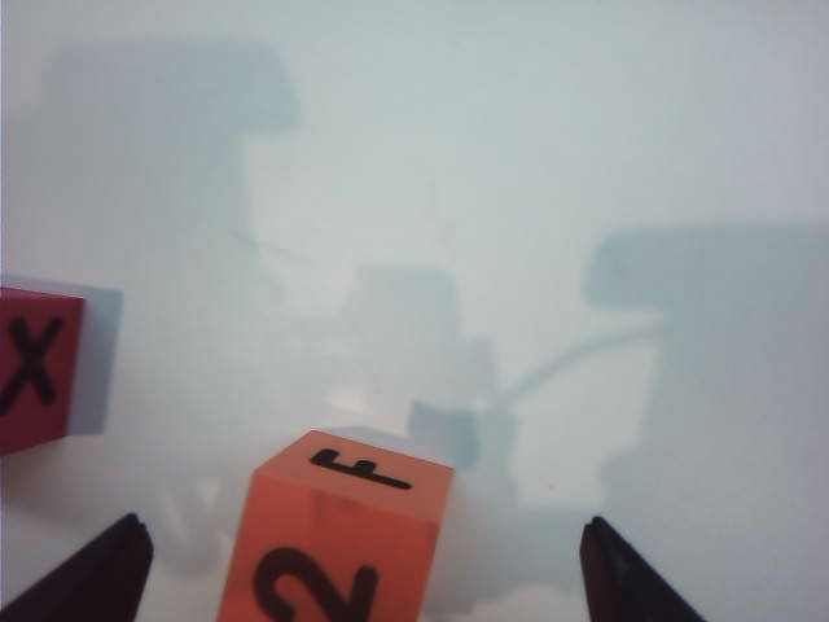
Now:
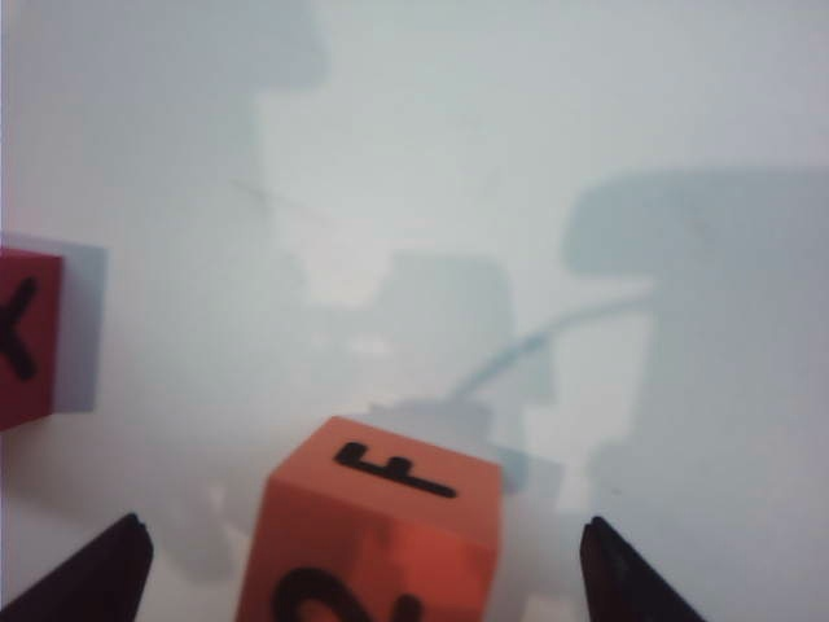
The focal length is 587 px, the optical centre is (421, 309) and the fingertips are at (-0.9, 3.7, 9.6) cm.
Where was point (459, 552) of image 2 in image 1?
[409, 528]
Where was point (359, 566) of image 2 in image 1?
[327, 544]
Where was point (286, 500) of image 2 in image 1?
[268, 491]
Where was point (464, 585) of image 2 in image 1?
[411, 555]
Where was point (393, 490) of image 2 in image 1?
[358, 483]
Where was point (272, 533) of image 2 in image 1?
[255, 519]
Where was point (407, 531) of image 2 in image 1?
[367, 513]
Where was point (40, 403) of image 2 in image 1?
[57, 426]
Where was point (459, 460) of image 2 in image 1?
[416, 463]
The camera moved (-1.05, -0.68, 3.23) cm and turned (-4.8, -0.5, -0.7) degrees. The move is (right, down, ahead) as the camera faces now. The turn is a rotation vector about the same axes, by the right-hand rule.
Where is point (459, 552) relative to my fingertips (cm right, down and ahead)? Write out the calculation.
Same point in image 1: (409, 528)
Lens distortion: small
Corrected for the turn = (409, 528) rotated by (4.8, 0.5, 0.7) degrees = (412, 473)
Shift in y = 473 − 552 = -79 px
Pixels from centre = 473 − 309 = 164 px
Depth = (focal length × move down − pixels from centre × move ahead) / shift = (587 × (-0.68) − 164 × 3.23) / (-79) = (-399.16 − 529.72) / (-79) = -928.88 / (-79) = 11.8 cm
Right of the camera = (x − centre x) × depth / focal length = (459 − 421) × 11.8 / 587 = 0.8 cm
Down from the camera = (y − centre y) × depth / focal length = (552 − 309) × 11.8 / 587 = 4.9 cm
From the fingertips = (right, down, depth) − fingertips = (0.8, 4.9, 11.8) − (-0.9, 3.7, 9.6) = (1.7, 1.2, 2.2) cm
If I closed now, would that point be between the fingertips? no
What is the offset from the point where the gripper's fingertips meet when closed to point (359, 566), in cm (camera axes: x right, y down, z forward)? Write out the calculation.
Same point in image 1: (327, 544)
Lens distortion: small
Corrected for the turn = (327, 544) rotated by (4.8, 0.5, 0.7) degrees = (332, 487)
Shift in y = 487 − 566 = -79 px
Pixels from centre = 487 − 309 = 178 px
Depth = (focal length × move down − pixels from centre × move ahead) / shift = (587 × (-0.68) − 178 × 3.23) / (-79) = (-399.16 − 574.94) / (-79) = -974.1 / (-79) = 12.3 cm
Right of the camera = (x − centre x) × depth / focal length = (359 − 421) × 12.3 / 587 = -1.3 cm
Down from the camera = (y − centre y) × depth / focal length = (566 − 309) × 12.3 / 587 = 5.4 cm
From the fingertips = (right, down, depth) − fingertips = (-1.3, 5.4, 12.3) − (-0.9, 3.7, 9.6) = (-0.4, 1.7, 2.7) cm
If I closed now, would that point be between the fingertips? no
